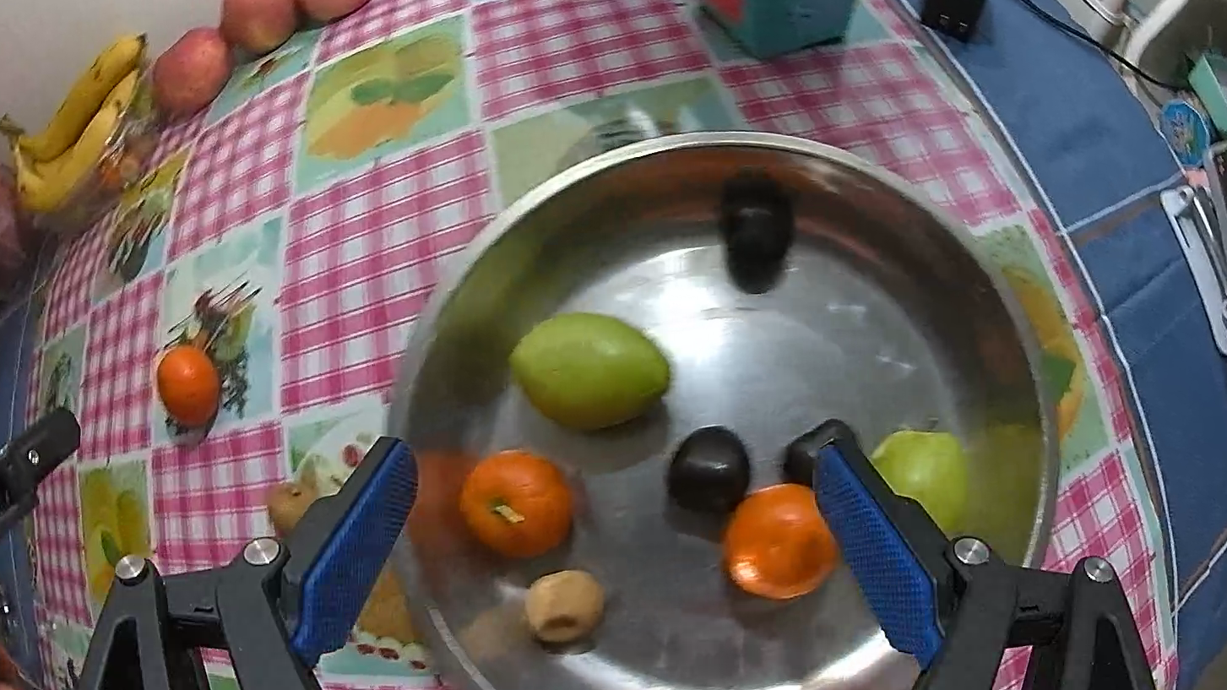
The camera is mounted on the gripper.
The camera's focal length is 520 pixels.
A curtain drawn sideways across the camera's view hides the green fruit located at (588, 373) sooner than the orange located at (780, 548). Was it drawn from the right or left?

left

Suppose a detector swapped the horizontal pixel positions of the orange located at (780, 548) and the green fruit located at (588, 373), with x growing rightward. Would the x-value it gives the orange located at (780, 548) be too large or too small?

too small

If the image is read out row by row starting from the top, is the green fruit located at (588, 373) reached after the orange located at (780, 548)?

no

